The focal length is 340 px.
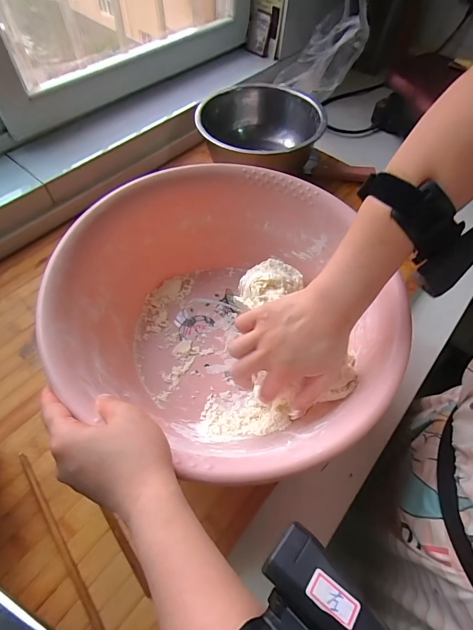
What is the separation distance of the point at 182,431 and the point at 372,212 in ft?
0.942

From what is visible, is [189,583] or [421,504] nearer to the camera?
[189,583]

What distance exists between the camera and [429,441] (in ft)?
1.206

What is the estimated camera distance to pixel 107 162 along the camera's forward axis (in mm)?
555

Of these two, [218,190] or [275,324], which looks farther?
[218,190]

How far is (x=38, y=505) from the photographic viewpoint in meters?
0.352

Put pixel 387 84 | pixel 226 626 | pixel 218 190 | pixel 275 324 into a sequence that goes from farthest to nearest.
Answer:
pixel 387 84
pixel 218 190
pixel 275 324
pixel 226 626

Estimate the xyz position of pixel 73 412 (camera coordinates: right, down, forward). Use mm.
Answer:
(-126, 75, 261)

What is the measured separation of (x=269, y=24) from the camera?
850mm

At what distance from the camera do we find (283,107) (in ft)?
2.312

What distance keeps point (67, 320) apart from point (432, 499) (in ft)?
1.272

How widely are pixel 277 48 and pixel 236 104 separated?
33.6 centimetres

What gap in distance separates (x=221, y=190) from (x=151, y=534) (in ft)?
1.230

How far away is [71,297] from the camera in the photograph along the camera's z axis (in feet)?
1.122

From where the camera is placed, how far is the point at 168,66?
26.52 inches

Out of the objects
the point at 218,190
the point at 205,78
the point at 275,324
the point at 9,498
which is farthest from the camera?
the point at 205,78

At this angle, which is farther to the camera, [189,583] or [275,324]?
[275,324]

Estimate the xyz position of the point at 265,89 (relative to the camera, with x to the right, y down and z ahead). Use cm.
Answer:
(5.9, -46.0, 69.0)

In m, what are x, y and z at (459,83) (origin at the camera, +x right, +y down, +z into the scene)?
(0.178, -0.184, 0.269)

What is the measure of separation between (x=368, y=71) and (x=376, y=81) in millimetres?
121

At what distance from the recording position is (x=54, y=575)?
31.7 cm

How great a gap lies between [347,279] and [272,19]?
0.899 meters

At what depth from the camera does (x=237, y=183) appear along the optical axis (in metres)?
0.430
